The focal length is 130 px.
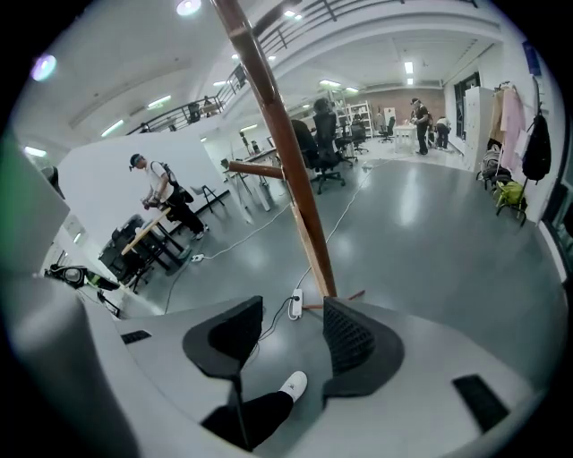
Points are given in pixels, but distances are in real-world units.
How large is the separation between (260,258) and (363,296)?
981 mm

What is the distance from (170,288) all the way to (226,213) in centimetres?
176.6

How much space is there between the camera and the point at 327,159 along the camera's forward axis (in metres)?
1.646

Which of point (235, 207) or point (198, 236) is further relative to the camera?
point (235, 207)

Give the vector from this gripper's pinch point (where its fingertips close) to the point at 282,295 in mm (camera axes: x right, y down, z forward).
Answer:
(-49, 423, 840)

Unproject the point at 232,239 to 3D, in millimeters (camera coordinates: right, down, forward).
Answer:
(-807, 111, 1809)

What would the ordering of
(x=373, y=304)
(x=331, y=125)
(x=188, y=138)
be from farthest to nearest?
(x=188, y=138) > (x=331, y=125) > (x=373, y=304)

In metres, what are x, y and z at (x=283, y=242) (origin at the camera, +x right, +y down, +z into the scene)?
(-0.069, 0.120, 1.403)

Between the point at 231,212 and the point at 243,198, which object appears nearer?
the point at 231,212

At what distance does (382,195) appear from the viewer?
4.778 feet

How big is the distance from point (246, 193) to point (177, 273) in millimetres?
2360

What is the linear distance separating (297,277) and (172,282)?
180.6 cm

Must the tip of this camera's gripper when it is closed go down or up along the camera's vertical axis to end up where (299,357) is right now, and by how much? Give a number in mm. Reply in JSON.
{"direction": "down", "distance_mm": 651}

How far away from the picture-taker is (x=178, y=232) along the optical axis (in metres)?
3.004

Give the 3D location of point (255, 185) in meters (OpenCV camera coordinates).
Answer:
(-0.486, -0.648, 1.829)

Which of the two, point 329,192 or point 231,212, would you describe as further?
point 231,212

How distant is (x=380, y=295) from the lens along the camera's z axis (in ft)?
2.313

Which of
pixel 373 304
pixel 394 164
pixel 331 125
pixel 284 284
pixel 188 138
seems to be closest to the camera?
pixel 373 304

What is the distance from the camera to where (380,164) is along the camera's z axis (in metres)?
2.223

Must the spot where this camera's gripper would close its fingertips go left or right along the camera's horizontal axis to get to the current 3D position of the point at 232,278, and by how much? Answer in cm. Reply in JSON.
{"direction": "left", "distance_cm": 56.3}

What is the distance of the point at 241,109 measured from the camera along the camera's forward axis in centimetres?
372.0

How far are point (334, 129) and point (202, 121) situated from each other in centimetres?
543.4

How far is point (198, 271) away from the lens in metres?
1.498

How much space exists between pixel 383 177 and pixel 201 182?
438.7 cm

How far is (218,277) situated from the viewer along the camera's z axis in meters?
1.311

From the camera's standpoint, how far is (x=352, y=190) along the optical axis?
5.670 ft

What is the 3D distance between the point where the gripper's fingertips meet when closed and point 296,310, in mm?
803
